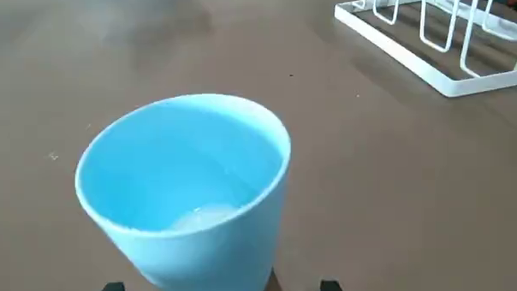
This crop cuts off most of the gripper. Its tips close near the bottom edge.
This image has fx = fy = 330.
> To center the gripper on the white rack located at (498, 26), go left or right? Tell me briefly.
Going by the photo, right.
> How far is the blue cup located at (181, 181) from the end effector fingertips in cm? Tell me briefly.
Around 5.4 centimeters to the blue cup located at (181, 181).
> Does the robot need to move its hand up or down, as its camera sees things, to point at the white rack located at (498, 26)? Answer in a sentence.
Shift up, then it points at the white rack located at (498, 26).
> Would a 29 centimeters advance of the TCP along its approach vector fall short of the white rack located at (498, 26)? Reply YES or NO.
NO
